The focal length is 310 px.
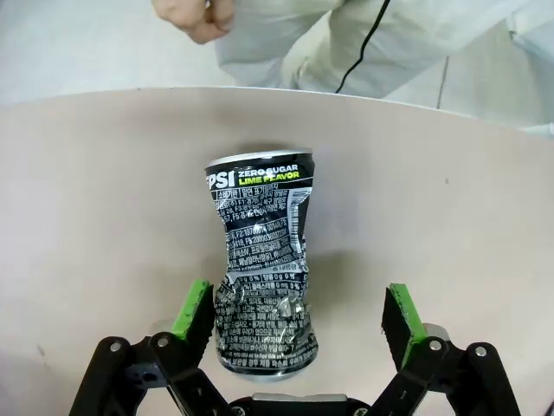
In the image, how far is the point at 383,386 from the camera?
192 mm

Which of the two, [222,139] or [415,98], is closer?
[222,139]

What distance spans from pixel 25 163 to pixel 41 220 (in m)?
0.038

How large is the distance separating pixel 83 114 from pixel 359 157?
16.2 cm

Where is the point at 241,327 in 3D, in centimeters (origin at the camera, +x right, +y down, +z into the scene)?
(-1.6, 5.1, 13.3)

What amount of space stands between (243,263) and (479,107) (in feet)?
4.430

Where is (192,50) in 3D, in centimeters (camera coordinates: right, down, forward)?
(-27.7, -53.1, 91.3)

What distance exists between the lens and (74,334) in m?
0.162

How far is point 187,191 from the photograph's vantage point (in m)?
0.163

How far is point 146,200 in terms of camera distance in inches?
6.33

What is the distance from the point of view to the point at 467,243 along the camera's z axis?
7.38 inches

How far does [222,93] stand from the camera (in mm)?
160

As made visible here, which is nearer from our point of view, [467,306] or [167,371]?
[167,371]

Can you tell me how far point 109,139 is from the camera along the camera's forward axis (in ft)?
0.508

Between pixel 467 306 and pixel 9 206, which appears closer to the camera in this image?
pixel 9 206

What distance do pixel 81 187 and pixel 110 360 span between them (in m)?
0.112

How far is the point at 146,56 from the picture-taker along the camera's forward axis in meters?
0.899

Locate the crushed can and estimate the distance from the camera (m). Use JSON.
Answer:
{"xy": [260, 269], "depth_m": 0.134}
